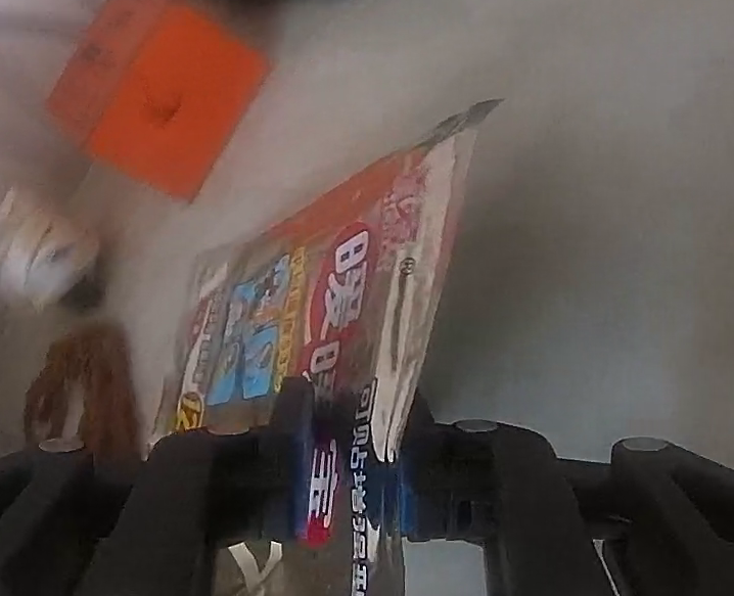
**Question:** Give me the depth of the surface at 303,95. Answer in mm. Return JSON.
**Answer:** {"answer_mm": 256}

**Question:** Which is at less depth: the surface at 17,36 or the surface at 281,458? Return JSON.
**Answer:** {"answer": "surface at 281,458"}

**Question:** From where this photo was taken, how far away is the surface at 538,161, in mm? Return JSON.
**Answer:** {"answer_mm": 171}

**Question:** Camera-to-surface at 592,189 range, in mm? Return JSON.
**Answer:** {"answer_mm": 157}

